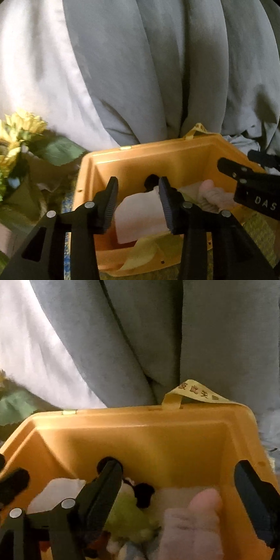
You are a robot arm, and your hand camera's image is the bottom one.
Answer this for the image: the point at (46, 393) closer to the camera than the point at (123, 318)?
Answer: No.
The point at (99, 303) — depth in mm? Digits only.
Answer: 186
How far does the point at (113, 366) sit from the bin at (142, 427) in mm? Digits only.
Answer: 84
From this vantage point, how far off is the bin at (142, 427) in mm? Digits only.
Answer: 226
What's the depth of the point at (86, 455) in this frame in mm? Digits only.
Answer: 271
